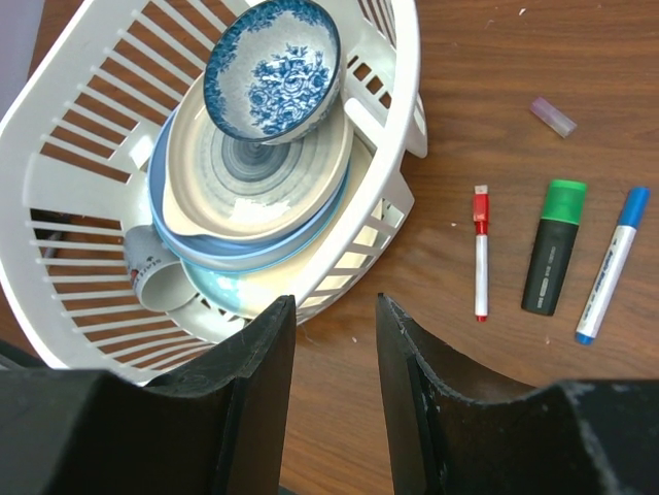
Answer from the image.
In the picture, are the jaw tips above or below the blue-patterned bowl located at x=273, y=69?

below

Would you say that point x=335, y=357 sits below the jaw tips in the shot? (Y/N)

Y

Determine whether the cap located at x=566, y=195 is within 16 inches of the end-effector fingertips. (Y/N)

Y

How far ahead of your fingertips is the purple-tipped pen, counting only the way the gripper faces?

~9 inches

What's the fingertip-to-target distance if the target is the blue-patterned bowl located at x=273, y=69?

~11 inches

